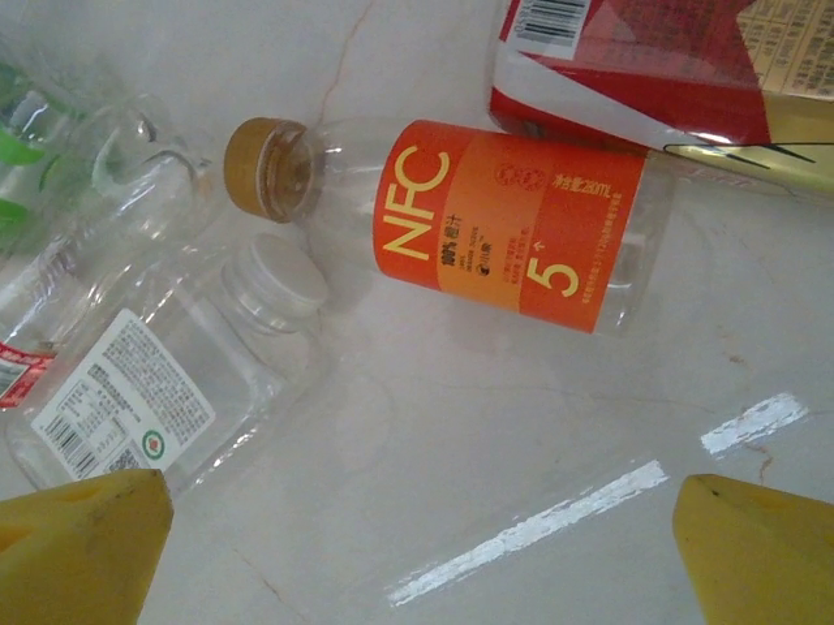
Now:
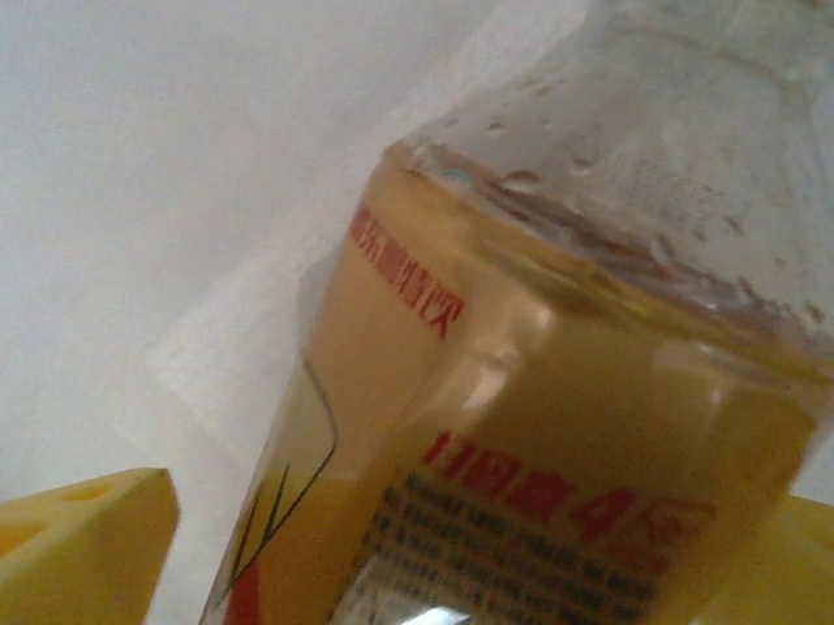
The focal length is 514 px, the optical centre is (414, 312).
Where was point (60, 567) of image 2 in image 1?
on the gripper
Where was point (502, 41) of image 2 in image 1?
out of view
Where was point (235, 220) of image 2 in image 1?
out of view
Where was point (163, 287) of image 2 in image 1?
out of view
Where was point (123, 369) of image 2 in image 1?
out of view
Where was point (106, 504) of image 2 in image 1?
on the gripper
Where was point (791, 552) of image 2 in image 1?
on the gripper
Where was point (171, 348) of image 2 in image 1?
out of view
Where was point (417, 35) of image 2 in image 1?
out of view
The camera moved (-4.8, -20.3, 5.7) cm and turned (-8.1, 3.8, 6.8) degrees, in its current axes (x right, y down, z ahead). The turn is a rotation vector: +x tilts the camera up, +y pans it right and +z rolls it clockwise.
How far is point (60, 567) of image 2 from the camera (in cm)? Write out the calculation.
Same point in image 1: it moves with the camera, so can't triangulate
Depth ≈ 6.6 cm
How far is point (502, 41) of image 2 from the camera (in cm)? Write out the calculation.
Same point in image 1: out of view, so can't triangulate
Depth ≈ 9.3 cm
